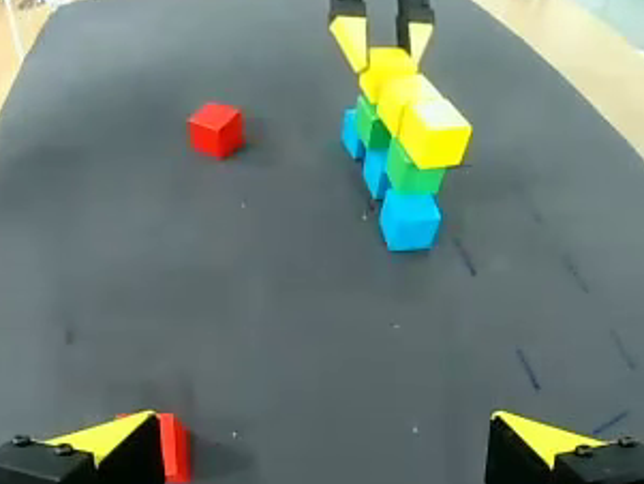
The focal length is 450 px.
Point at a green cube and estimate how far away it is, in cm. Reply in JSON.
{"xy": [405, 178], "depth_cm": 28.2}
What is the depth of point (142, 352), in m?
0.238
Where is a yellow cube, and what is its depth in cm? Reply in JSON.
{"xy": [435, 131], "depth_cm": 24.5}
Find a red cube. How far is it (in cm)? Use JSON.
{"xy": [215, 127], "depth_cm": 32.2}
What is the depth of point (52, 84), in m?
0.397
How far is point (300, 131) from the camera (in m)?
0.371
